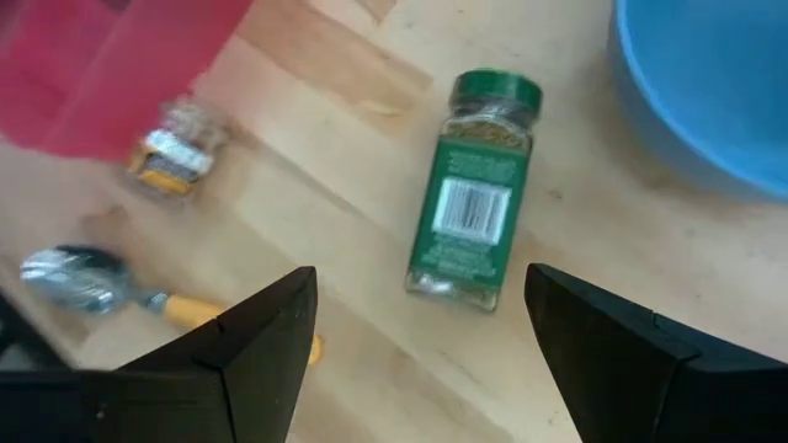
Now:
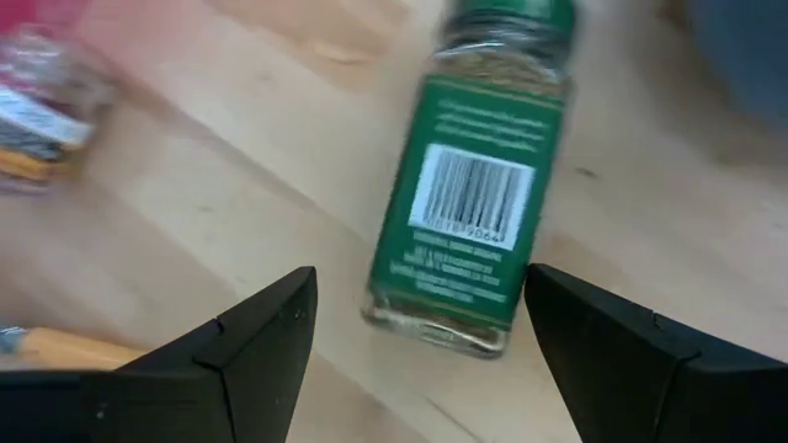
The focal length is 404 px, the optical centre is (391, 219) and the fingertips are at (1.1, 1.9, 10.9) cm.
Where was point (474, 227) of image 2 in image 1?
[473, 231]
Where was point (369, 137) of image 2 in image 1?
[404, 170]
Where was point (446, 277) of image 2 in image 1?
[456, 263]
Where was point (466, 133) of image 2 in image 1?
[466, 172]
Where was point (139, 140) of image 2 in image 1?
[241, 167]
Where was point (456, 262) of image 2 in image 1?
[462, 253]
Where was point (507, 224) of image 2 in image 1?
[494, 229]
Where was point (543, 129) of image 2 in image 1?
[515, 169]
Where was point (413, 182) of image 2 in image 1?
[434, 203]
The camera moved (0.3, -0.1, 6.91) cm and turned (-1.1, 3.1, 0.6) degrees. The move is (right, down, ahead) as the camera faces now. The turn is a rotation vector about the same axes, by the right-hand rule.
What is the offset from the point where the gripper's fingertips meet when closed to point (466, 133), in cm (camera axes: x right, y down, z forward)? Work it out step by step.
In image 1: (466, 172)
Lens distortion: small
With the camera's turn undone = (466, 172) rotated by (1.1, -3.1, -0.6) degrees = (443, 164)
Shift in y = 164 - 133 = 31 px
Pixels from centre = 164 - 219 = -55 px
Depth = (focal length · move down - pixels from centre · move ahead) / shift = (404 · (-0.1) - (-55) · 6.91) / 31 = (-40.4 - (-380.05)) / 31 = 339.65 / 31 = 11.0 cm
Right of the camera = (x - centre x) · depth / focal length = (466 - 391) · 11.0 / 404 = 2.0 cm
Down from the camera = (y - centre y) · depth / focal length = (133 - 219) · 11.0 / 404 = -2.3 cm
From the fingertips = (right, down, depth) - fingertips = (2.0, -2.3, 11.0) - (1.1, 1.9, 10.9) = (0.9, -4.2, 0.1) cm
Between the fingers? no
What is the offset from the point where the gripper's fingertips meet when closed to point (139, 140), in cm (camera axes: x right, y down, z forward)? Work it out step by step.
In image 1: (241, 167)
Lens distortion: small
With the camera's turn undone = (241, 167) rotated by (1.1, -3.1, -0.6) degrees = (215, 160)
Shift in x = 215 - 139 = 76 px
Pixels from centre = 215 - 391 = -176 px
Depth = (focal length · move right - pixels from centre · move ahead) / shift = (404 · 0.3 - (-176) · 6.91) / 76 = (121.2 - (-1216.16)) / 76 = 1337.36 / 76 = 17.6 cm
Right of the camera = (x - centre x) · depth / focal length = (139 - 391) · 17.6 / 404 = -11.0 cm
Down from the camera = (y - centre y) · depth / focal length = (140 - 219) · 17.6 / 404 = -3.4 cm
From the fingertips = (right, down, depth) - fingertips = (-11.0, -3.4, 17.6) - (1.1, 1.9, 10.9) = (-12.1, -5.3, 6.7) cm
Between the fingers? no
